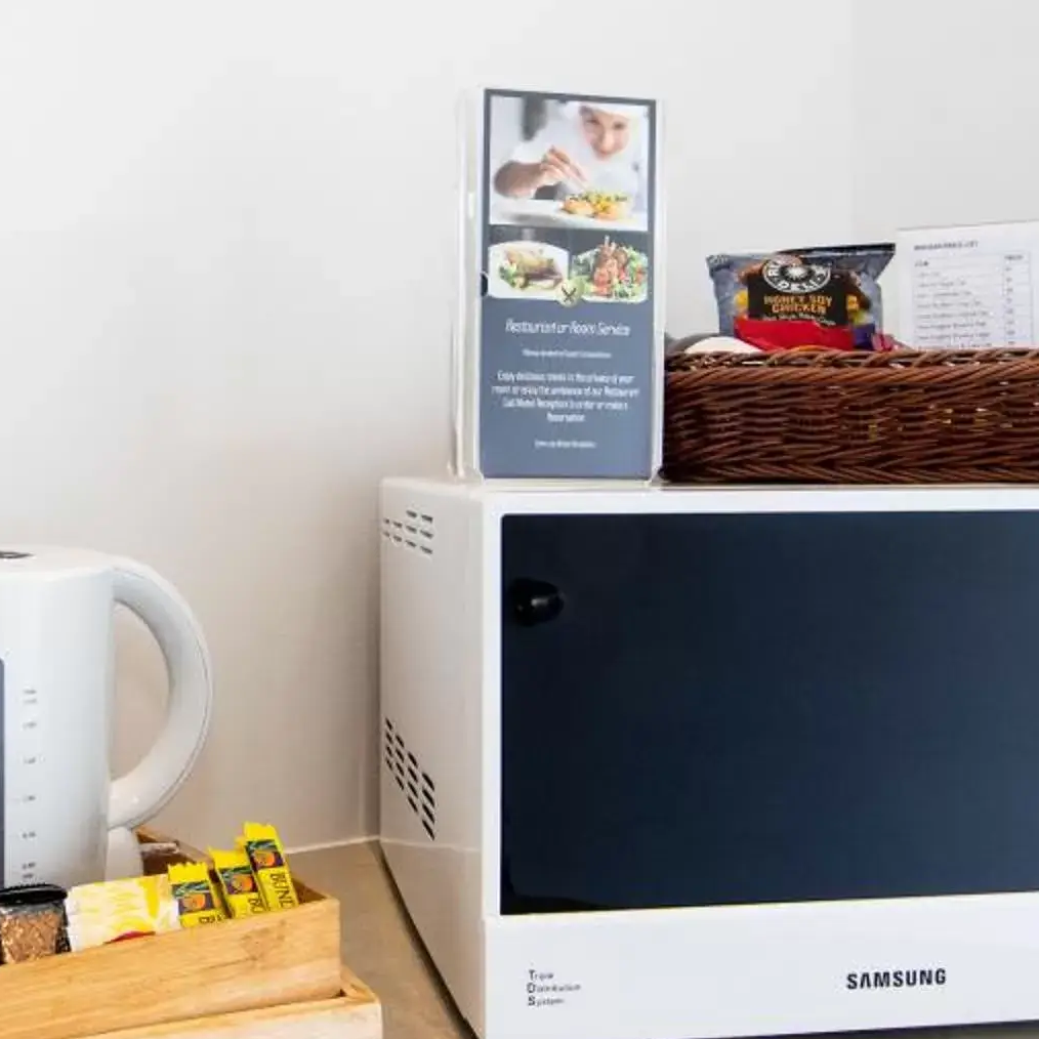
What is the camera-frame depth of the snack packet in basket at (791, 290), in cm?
89.4
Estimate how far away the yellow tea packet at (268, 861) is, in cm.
76.2
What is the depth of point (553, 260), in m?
0.80
